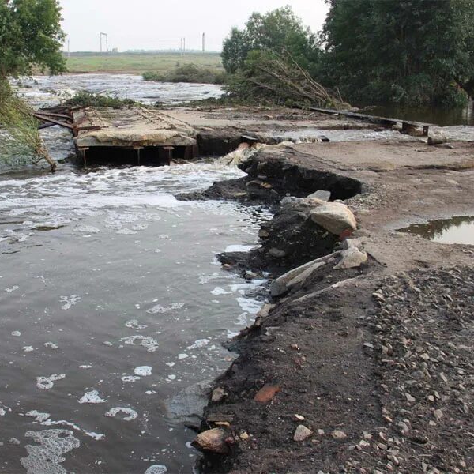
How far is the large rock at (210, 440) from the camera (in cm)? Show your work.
Endpoints: (192, 443), (228, 443)
Real size ≈ 19.9 cm
Apparent size = 228 - 192 = 36 px
Focal length ≈ 580 px
Depth = focal length × real size / apparent size = 580 × 19.9 / 36 = 320.6 cm
